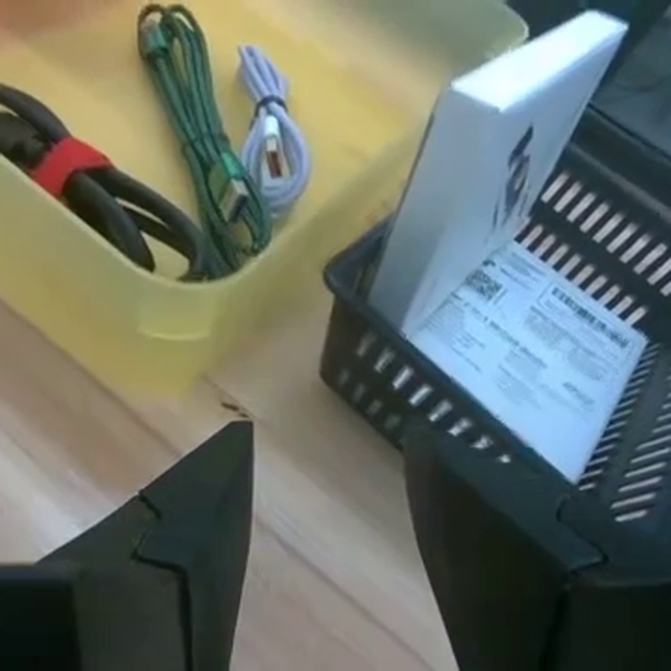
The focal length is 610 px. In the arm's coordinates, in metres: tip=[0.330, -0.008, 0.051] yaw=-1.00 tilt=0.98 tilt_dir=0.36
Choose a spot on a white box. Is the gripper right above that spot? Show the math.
White box: at (468, 178)
Where the gripper would land: (232, 550)
Gap right in the picture ≈ 0.037 m
Gap up in the picture ≈ 0.075 m
Picture right, in the arm's axes = (cos(yaw), sin(yaw)) = (cos(-1.00), sin(-1.00)) = (0.540, -0.841)
Picture up, in the arm's axes = (-sin(yaw), cos(yaw)) = (0.841, 0.540)
Move = gap right × picture right + gap up × picture up = 0.037 × (0.540, -0.841) + 0.075 × (0.841, 0.540) = (0.083, 0.009) m
Goal = tip + move = (0.330, -0.008) + (0.083, 0.009) = (0.413, 0.001) m
Length of the move = √(0.083² + 0.009²) = 0.083 m
Lined up (within 0.02 m)? 0.083 ≥ 0.02, so no
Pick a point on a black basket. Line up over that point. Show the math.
Black basket: at (552, 403)
Where the gripper would land: (232, 550)
Gap right in the picture ≈ 0.108 m
Gap up in the picture ≈ 0.054 m
Picture right, in the arm's axes = (cos(yaw), sin(yaw)) = (cos(-1.00), sin(-1.00)) = (0.540, -0.841)
Picture up, in the arm's axes = (-sin(yaw), cos(yaw)) = (0.841, 0.540)
Move = gap right × picture right + gap up × picture up = 0.108 × (0.540, -0.841) + 0.054 × (0.841, 0.540) = (0.104, -0.062) m
Goal = tip + move = (0.330, -0.008) + (0.104, -0.062) = (0.434, -0.070) m
Length of the move = √(0.104² + (-0.062)²) = 0.121 m
Lined up before the move (within 0.02 m)? 0.121 ≥ 0.02, so no
